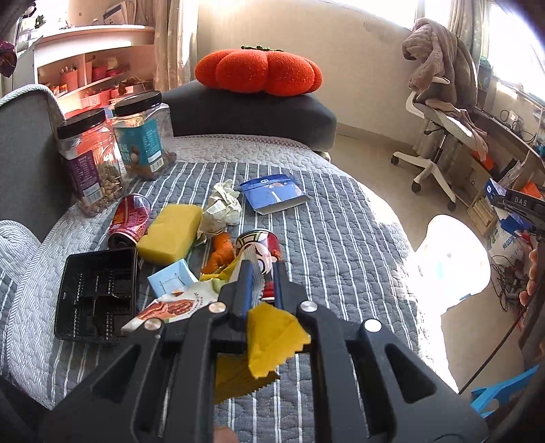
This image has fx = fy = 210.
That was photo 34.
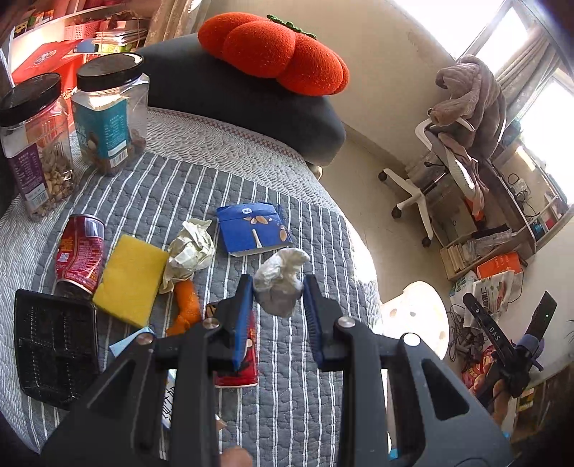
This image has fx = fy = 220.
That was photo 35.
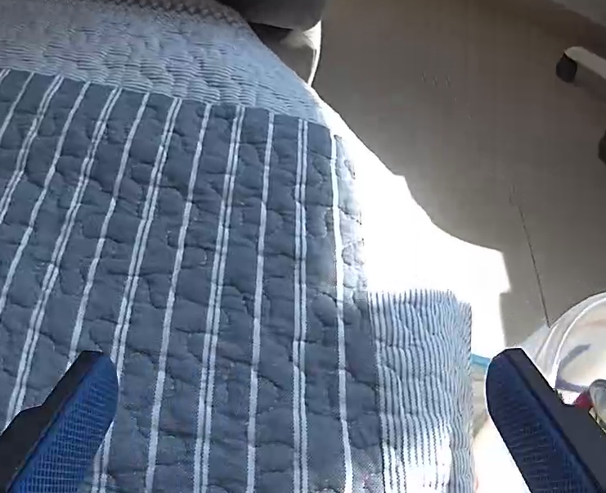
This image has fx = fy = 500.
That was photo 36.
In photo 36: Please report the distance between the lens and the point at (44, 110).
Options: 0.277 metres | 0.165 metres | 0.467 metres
0.277 metres
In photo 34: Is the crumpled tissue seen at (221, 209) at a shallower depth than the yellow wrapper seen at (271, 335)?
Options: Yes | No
No
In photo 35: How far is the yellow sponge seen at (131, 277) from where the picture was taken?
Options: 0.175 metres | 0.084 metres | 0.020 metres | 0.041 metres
0.175 metres
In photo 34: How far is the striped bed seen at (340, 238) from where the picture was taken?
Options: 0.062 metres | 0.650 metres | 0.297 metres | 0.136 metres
0.297 metres
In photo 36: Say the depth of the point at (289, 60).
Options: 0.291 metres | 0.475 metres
0.475 metres
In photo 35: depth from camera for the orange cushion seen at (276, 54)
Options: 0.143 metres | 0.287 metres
0.287 metres
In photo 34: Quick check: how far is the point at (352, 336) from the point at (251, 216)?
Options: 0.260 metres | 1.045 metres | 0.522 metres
0.260 metres
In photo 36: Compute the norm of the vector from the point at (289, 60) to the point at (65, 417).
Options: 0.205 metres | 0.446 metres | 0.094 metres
0.446 metres
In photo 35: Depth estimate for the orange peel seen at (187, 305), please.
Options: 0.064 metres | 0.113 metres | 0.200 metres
0.200 metres
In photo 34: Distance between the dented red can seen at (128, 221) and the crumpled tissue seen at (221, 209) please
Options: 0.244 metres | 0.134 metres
0.134 metres
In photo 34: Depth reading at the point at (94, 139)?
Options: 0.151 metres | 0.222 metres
0.222 metres
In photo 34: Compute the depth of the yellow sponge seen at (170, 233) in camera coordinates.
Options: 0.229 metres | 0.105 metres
0.229 metres
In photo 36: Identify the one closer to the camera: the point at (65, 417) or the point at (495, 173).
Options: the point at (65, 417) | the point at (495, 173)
the point at (65, 417)
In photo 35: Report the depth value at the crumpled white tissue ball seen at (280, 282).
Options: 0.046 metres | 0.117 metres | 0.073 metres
0.117 metres
